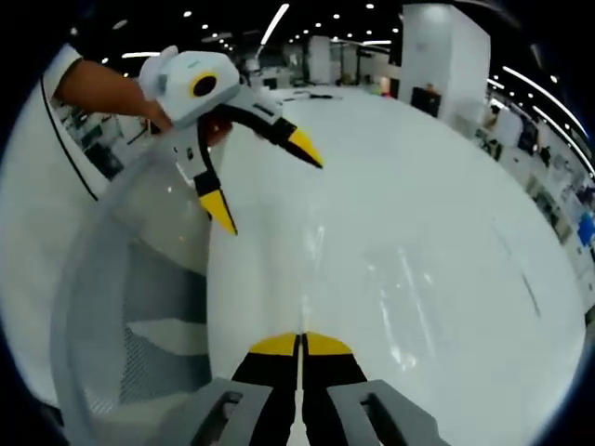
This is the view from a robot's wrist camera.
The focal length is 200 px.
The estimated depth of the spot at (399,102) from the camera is 1014 mm.
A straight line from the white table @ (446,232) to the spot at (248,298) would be 337 mm long.
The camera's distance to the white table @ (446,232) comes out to 276 mm.
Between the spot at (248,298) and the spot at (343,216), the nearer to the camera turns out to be the spot at (248,298).
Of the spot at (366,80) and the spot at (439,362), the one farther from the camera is the spot at (366,80).
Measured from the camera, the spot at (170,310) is 195 mm away.
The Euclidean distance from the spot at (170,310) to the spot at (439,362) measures 337 mm.
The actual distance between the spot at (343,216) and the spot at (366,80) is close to 5838 mm.
